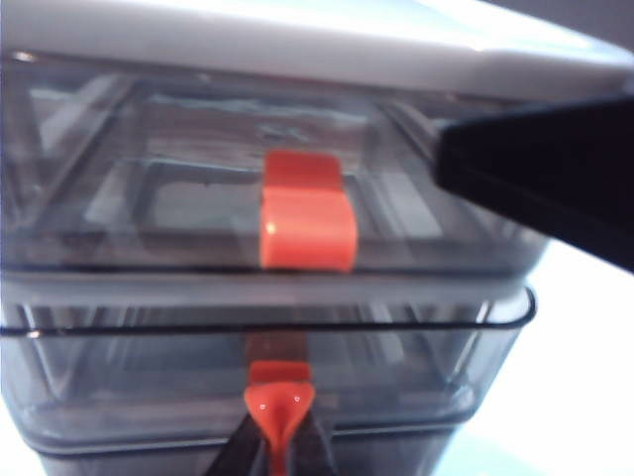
**I want to know how far point [159, 288] is from the camera.**
88 mm

**What's the distance from my viewpoint to point [293, 417]?**
93 mm

**How far is it from point [293, 417] over to point [159, 288]?**
38 mm

**Depth to point [406, 60], please.**
73 mm

